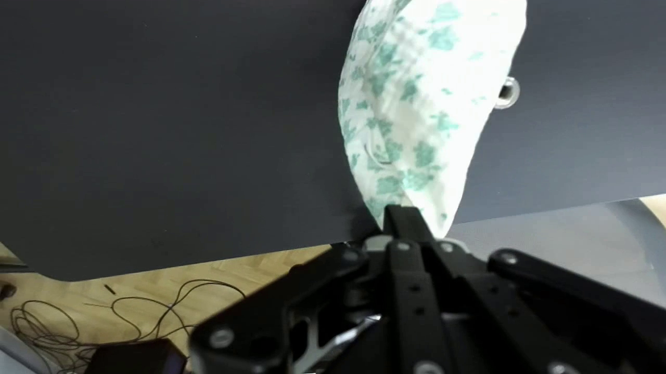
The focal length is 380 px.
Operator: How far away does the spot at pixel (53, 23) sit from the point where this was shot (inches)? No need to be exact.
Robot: 14 inches
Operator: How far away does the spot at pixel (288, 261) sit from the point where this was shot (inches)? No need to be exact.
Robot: 69 inches
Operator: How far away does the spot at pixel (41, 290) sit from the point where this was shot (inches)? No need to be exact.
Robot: 75 inches
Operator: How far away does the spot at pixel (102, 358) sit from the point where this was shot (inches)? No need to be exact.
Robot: 84 inches
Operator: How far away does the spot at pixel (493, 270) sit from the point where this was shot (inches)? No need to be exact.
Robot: 5 inches
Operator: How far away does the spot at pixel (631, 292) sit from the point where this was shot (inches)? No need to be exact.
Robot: 25 inches
